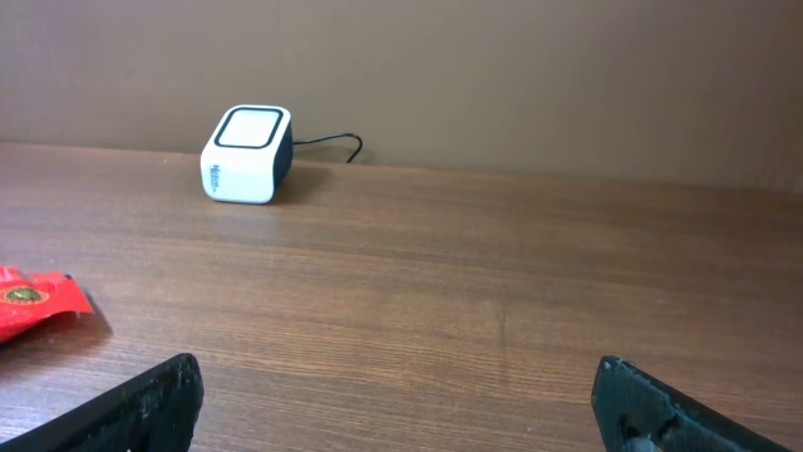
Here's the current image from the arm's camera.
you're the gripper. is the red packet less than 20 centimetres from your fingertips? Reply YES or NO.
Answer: NO.
